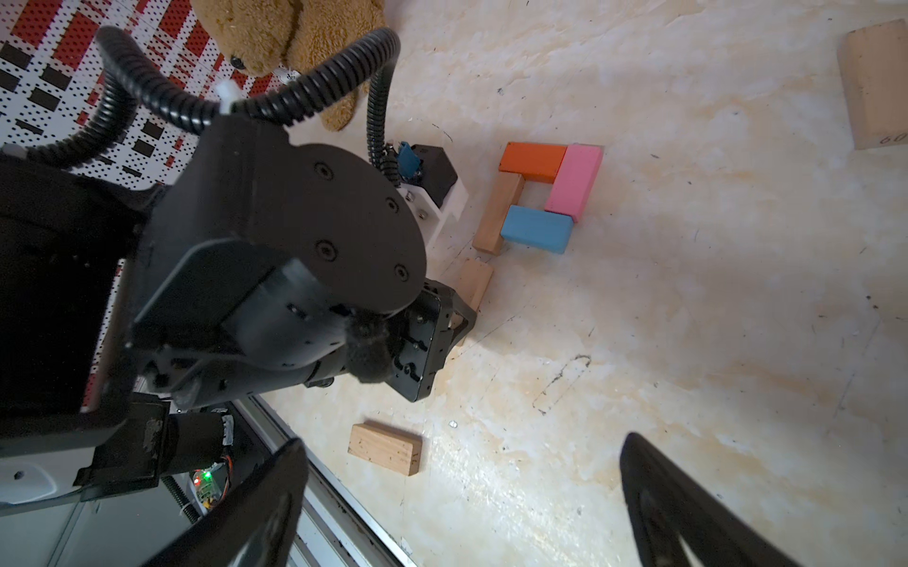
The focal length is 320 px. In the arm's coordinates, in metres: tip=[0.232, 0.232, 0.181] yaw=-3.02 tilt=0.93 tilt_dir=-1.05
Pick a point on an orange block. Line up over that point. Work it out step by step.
Orange block: at (534, 160)
Going straight down, the gripper lands at: (564, 432)
Error right in the picture ≈ 0.000 m
Error up in the picture ≈ 0.216 m
Picture right, in the arm's axes = (cos(yaw), sin(yaw)) = (cos(-3.02), sin(-3.02)) = (-0.993, -0.121)
Picture up, in the arm's axes = (-sin(yaw), cos(yaw)) = (0.121, -0.993)
Move = error right * picture right + error up * picture up = 0.000 * (-0.993, -0.121) + 0.216 * (0.121, -0.993) = (0.026, -0.214) m
New position = tip + move = (0.232, 0.232) + (0.026, -0.214) = (0.258, 0.018) m
Length of the move = sqrt(0.026^2 + (-0.214)^2) = 0.216 m
Lined up before the move (within 0.02 m)? 0.216 >= 0.02, so no
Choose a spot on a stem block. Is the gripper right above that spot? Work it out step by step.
Stem block: at (498, 213)
Going straight down, the gripper lands at: (564, 432)
Error right in the picture ≈ -0.039 m
Error up in the picture ≈ 0.177 m
Picture right, in the arm's axes = (cos(yaw), sin(yaw)) = (cos(-3.02), sin(-3.02)) = (-0.993, -0.121)
Picture up, in the arm's axes = (-sin(yaw), cos(yaw)) = (0.121, -0.993)
Move = error right * picture right + error up * picture up = -0.039 * (-0.993, -0.121) + 0.177 * (0.121, -0.993) = (0.060, -0.171) m
New position = tip + move = (0.232, 0.232) + (0.060, -0.171) = (0.292, 0.061) m
Length of the move = sqrt(0.060^2 + (-0.171)^2) = 0.181 m
Lined up (within 0.02 m)? 0.181 >= 0.02, so no
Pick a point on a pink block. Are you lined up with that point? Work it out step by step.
Pink block: at (575, 181)
Going straight down, the gripper lands at: (564, 432)
Error right in the picture ≈ 0.033 m
Error up in the picture ≈ 0.184 m
Picture right, in the arm's axes = (cos(yaw), sin(yaw)) = (cos(-3.02), sin(-3.02)) = (-0.993, -0.121)
Picture up, in the arm's axes = (-sin(yaw), cos(yaw)) = (0.121, -0.993)
Move = error right * picture right + error up * picture up = 0.033 * (-0.993, -0.121) + 0.184 * (0.121, -0.993) = (-0.011, -0.187) m
New position = tip + move = (0.232, 0.232) + (-0.011, -0.187) = (0.221, 0.045) m
Length of the move = sqrt((-0.011)^2 + (-0.187)^2) = 0.187 m
Lined up (within 0.02 m)? 0.187 >= 0.02, so no
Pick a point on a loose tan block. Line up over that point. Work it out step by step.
Loose tan block: at (385, 441)
Going straight down, the gripper lands at: (564, 432)
Error right in the picture ≈ -0.159 m
Error up in the picture ≈ -0.013 m
Picture right, in the arm's axes = (cos(yaw), sin(yaw)) = (cos(-3.02), sin(-3.02)) = (-0.993, -0.121)
Picture up, in the arm's axes = (-sin(yaw), cos(yaw)) = (0.121, -0.993)
Move = error right * picture right + error up * picture up = -0.159 * (-0.993, -0.121) + (-0.013) * (0.121, -0.993) = (0.156, 0.032) m
New position = tip + move = (0.232, 0.232) + (0.156, 0.032) = (0.388, 0.264) m
Length of the move = sqrt(0.156^2 + 0.032^2) = 0.159 m
Lined up before the move (within 0.02 m)? 0.159 >= 0.02, so no
